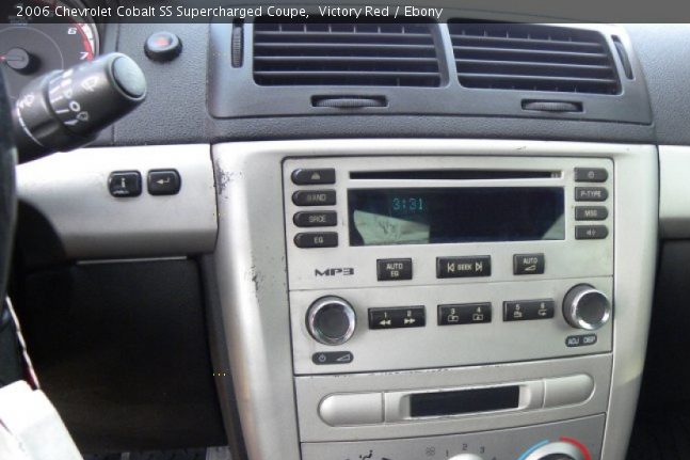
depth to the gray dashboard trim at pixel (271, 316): 619 millimetres
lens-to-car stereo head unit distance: 629 millimetres
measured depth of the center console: 637 millimetres
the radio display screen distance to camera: 635 millimetres
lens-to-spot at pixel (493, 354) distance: 652 millimetres
